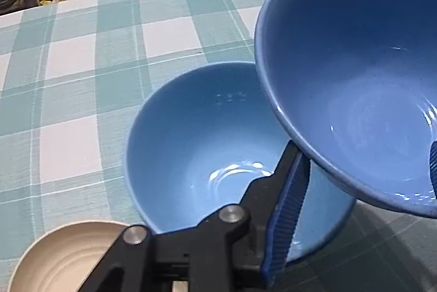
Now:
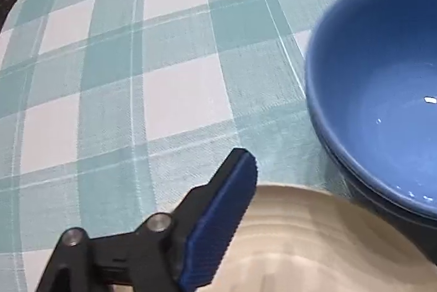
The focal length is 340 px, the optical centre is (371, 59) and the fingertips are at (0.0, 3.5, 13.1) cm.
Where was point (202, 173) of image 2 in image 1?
[77, 213]
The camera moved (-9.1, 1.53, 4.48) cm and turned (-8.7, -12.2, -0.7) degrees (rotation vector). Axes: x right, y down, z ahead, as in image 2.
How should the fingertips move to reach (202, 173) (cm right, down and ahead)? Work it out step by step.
Same point in image 1: (77, 213)
Lens distortion: too large to triangulate
Depth by eye: about 21.6 cm
Right of the camera: about -12.3 cm
Down from the camera: about 8.3 cm
Offset = (right, down, depth) - fingertips = (-12.3, 8.3, 21.6) - (0.0, 3.5, 13.1) = (-12.3, 4.8, 8.5) cm
Would the fingertips close on that exact spot? no
